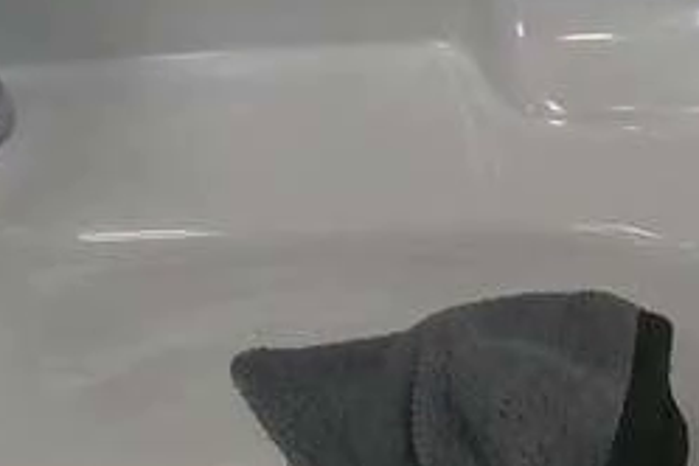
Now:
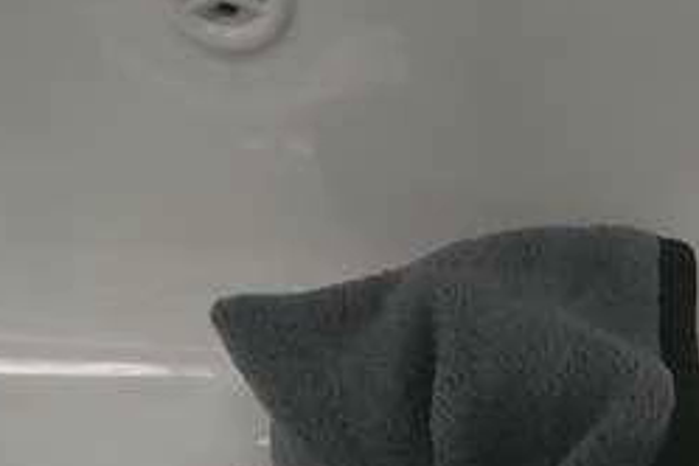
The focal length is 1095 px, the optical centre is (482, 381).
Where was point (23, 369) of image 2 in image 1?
out of view
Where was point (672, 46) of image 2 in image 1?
[222, 358]
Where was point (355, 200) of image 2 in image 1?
[16, 459]
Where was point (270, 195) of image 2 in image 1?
out of view
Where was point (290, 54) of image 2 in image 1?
out of view
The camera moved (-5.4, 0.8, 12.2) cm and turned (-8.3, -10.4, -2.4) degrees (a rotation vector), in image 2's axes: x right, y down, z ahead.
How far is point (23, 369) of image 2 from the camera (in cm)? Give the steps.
Same point in image 1: out of view, so can't triangulate
Depth by eye: about 26.9 cm
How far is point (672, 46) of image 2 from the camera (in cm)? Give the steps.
Same point in image 1: (222, 358)
Lens distortion: small
Corrected for the turn = (222, 358) rotated by (8.3, 10.4, 2.4) degrees = (428, 193)
Parallax in x = 428 - 672 = -244 px
Pixels from centre = 428 - 482 = -54 px
Depth = (focal length * move right - pixels from centre * move ahead) / parallax = (1095 * (-5.4) - (-54) * 12.2) / (-244) = (-5913 - (-658.8)) / (-244) = -5254.2 / (-244) = 21.5 cm
